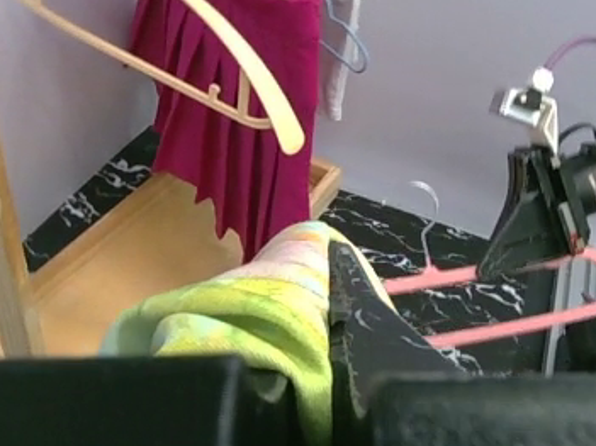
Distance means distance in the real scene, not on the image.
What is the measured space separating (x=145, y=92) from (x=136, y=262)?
34.4 centimetres

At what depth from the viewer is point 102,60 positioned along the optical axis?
0.993 metres

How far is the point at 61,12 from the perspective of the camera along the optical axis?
862 millimetres

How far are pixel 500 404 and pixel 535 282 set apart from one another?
103.2 centimetres

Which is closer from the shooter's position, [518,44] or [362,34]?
[518,44]

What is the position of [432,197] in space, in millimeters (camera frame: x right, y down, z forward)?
(221, -43, 1080)

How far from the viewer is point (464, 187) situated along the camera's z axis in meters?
1.076

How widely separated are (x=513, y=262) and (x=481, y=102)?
1.434 ft

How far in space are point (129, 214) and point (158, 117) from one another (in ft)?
0.492

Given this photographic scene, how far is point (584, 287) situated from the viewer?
1.003 m

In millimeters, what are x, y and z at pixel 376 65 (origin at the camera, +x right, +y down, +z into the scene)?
(122, -246, 1010)

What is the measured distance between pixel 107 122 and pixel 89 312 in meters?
0.338

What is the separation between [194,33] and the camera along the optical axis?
761 mm

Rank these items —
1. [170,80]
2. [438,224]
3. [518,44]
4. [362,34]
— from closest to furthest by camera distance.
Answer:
[170,80] < [518,44] < [362,34] < [438,224]

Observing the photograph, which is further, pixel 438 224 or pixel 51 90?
pixel 438 224

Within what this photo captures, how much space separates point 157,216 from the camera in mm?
1027

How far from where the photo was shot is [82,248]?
93.3 cm

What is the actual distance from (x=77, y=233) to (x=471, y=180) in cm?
61.7

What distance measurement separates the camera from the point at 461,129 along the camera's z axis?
3.339 feet

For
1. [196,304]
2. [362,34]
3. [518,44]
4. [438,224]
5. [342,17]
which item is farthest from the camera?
[438,224]

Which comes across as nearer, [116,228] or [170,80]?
[170,80]

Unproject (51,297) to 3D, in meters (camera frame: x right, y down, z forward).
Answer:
(-0.321, 0.096, 0.893)

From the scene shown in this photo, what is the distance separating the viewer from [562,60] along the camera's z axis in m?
0.883
